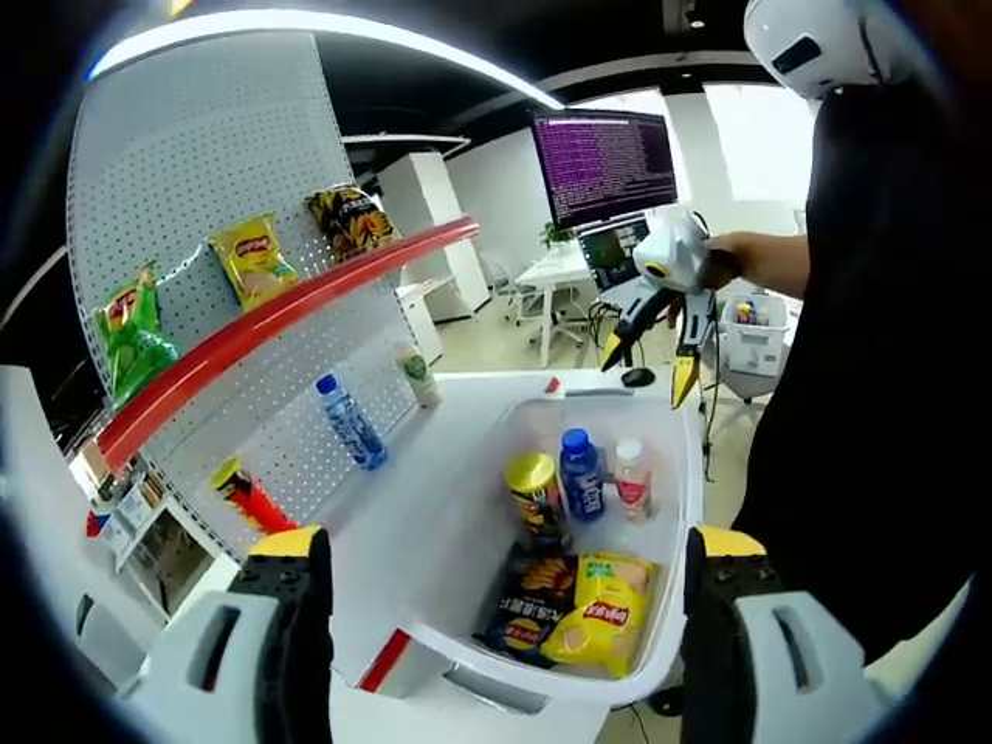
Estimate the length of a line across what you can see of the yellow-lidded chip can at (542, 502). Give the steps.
Actual span ≈ 5.9 cm
Endpoints: (518, 508), (559, 499)
Apparent span = √((559 − 518)² + (508 − 499)²) = 42 px
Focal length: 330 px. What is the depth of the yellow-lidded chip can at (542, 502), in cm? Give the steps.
Depth = focal length × actual span ÷ apparent span = 330 × 5.9 ÷ 42 = 46.4 cm
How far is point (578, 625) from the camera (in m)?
0.340
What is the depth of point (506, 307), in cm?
441.7
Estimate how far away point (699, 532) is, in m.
0.089
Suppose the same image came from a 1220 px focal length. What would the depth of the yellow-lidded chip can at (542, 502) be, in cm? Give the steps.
Depth = focal length × actual span ÷ apparent span = 1220 × 5.9 ÷ 42 = 171.4 cm
